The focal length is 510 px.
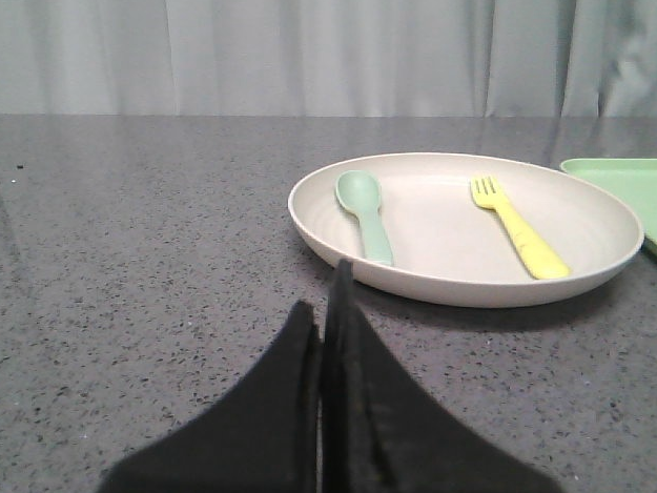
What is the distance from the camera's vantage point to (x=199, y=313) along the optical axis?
28.3cm

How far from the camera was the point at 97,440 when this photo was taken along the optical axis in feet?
0.672

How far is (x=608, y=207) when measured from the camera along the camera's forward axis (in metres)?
0.356

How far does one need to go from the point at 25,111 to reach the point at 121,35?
18.6 centimetres

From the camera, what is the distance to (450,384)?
0.765ft

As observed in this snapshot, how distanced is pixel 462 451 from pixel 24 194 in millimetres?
477

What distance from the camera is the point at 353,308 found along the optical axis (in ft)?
0.378

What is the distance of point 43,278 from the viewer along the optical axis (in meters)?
0.318

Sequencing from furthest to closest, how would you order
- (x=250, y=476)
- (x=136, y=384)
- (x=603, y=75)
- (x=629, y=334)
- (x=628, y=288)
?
(x=603, y=75)
(x=628, y=288)
(x=629, y=334)
(x=136, y=384)
(x=250, y=476)

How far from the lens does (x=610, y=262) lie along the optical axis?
303 millimetres

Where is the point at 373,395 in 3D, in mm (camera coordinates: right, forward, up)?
(7, 80, -23)

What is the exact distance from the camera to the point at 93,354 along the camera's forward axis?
0.253 metres

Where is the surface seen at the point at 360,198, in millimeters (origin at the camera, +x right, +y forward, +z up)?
(24, 397, 37)

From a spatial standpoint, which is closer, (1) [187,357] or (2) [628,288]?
(1) [187,357]

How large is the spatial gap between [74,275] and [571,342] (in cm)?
28.5

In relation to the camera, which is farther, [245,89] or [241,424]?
[245,89]

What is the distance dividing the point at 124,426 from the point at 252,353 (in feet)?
0.209

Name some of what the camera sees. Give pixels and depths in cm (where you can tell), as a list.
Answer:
- spoon (365, 209): 37.8 cm
- plate (342, 241)
- fork (517, 228): 35.1 cm
